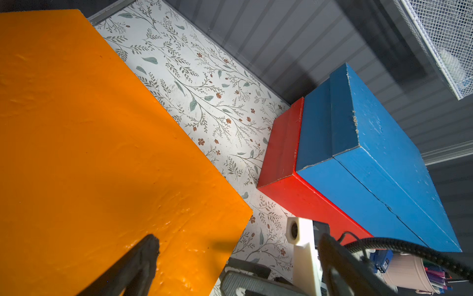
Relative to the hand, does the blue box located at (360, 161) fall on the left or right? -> right
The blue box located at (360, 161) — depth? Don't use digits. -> twenty-five centimetres
